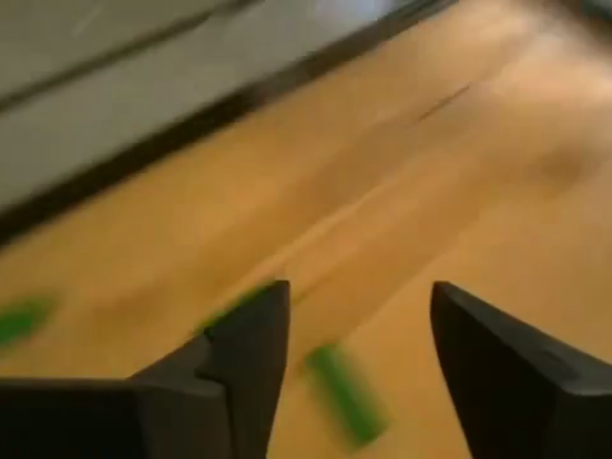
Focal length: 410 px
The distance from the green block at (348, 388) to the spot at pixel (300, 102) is 31 cm.
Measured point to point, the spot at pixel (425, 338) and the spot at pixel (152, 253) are 25 cm apart.
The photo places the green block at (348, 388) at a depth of 32 cm.
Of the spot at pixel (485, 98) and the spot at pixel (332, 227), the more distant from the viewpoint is the spot at pixel (485, 98).
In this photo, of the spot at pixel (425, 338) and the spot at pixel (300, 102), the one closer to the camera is the spot at pixel (425, 338).
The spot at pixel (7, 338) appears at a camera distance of 31 cm.
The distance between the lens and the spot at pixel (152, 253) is 36 cm.
